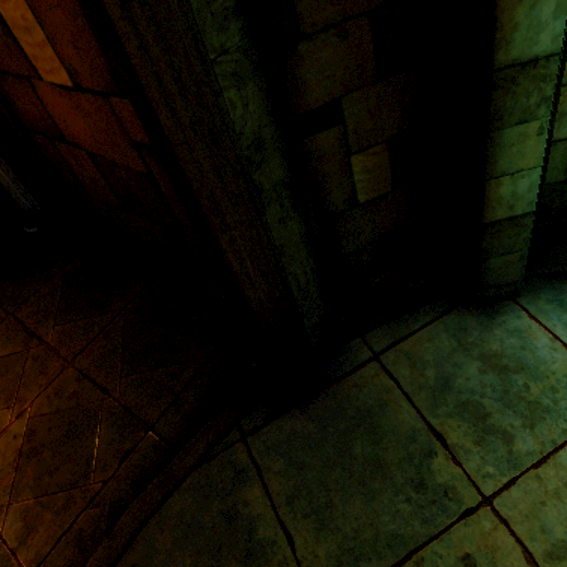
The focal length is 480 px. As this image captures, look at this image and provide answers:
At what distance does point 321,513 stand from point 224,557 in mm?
631

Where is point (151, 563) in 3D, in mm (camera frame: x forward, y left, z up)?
(3261, 816, -1684)

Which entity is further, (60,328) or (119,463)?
(60,328)

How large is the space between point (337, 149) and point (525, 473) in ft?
7.30

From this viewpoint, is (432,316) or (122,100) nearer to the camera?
(122,100)

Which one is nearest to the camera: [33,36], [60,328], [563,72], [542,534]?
[563,72]

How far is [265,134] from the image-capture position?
2371 mm

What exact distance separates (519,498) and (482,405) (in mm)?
561

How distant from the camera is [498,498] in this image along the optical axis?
3.01m

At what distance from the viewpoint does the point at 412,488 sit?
3151 millimetres

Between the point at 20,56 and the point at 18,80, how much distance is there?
1.35 feet

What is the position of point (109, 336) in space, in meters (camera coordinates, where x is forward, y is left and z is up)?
(4.56, 1.61, -0.44)

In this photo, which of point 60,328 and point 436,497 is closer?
point 436,497

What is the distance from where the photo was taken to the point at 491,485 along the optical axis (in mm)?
3058

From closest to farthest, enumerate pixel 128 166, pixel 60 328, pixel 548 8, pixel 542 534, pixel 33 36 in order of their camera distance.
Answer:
pixel 548 8
pixel 542 534
pixel 33 36
pixel 128 166
pixel 60 328

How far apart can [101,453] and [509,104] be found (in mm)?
3664

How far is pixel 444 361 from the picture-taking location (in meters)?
3.58

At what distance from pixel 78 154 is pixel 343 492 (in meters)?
3.48

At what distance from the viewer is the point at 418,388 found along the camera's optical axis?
351 cm

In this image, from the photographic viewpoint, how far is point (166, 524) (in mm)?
3379

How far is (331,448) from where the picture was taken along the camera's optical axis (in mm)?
3408

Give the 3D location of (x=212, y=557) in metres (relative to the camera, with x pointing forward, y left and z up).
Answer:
(3.20, 0.43, -1.62)

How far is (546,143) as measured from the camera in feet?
9.17
